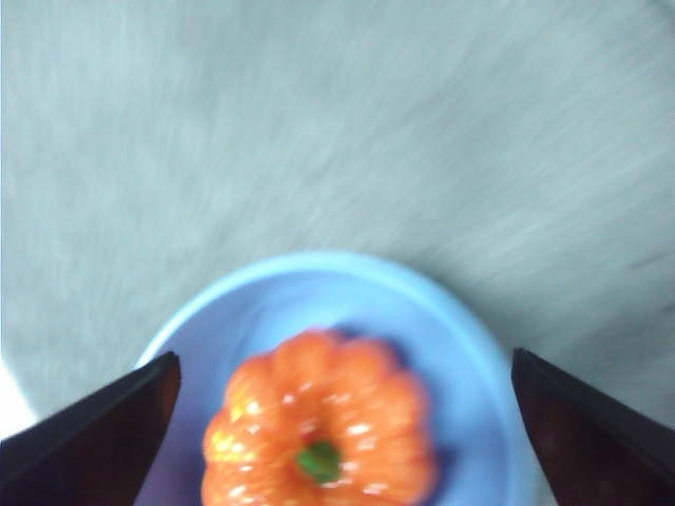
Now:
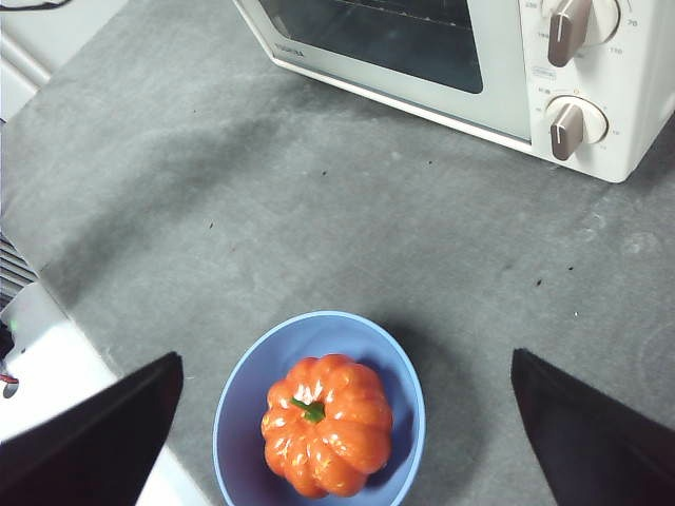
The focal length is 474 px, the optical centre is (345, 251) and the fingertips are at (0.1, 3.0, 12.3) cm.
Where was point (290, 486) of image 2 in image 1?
out of view
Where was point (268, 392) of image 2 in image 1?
[226, 389]
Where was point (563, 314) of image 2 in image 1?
out of view
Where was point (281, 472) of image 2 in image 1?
out of view
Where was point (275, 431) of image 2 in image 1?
[236, 470]
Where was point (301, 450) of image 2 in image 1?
out of view
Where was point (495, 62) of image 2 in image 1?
out of view
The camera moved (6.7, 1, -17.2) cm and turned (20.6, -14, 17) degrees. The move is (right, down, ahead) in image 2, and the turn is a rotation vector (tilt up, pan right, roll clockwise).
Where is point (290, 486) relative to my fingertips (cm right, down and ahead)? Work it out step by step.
Match in image 1: out of view, so can't triangulate
Estimated depth ≈ 31.0 cm
Right of the camera = (x - centre x) * depth / focal length = (290 - 345) * 31.0 / 474 = -3.6 cm
Down from the camera = (y - centre y) * depth / focal length = (486 - 251) * 31.0 / 474 = 15.4 cm
From the fingertips = (right, down, depth) - fingertips = (-3.6, 15.4, 31.0) - (0.1, 3.0, 12.3) = (-3.7, 12.4, 18.7) cm
If I closed now, would that point be between the fingertips? no
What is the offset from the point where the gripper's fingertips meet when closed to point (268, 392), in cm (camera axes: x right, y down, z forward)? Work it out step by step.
Match in image 1: (226, 389)
Lens distortion: small
With the camera's turn undone = (226, 389) rotated by (-20.6, 14, -17) degrees = (414, 616)
Disparity in y = 616 - 392 = 224 px
Pixels from centre = 616 - 251 = 365 px
Depth = (focal length * move down - pixels from centre * move ahead) / disparity = (474 * 1 - 365 * (-17.2)) / 224 = (474 - (-6278)) / 224 = 6752 / 224 = 30.1 cm
Right of the camera = (x - centre x) * depth / focal length = (268 - 345) * 30.1 / 474 = -4.9 cm
Down from the camera = (y - centre y) * depth / focal length = (392 - 251) * 30.1 / 474 = 9.0 cm
From the fingertips = (right, down, depth) - fingertips = (-4.9, 9.0, 30.1) - (0.1, 3.0, 12.3) = (-5.0, 6.0, 17.8) cm
If I closed now, would that point be between the fingertips? no
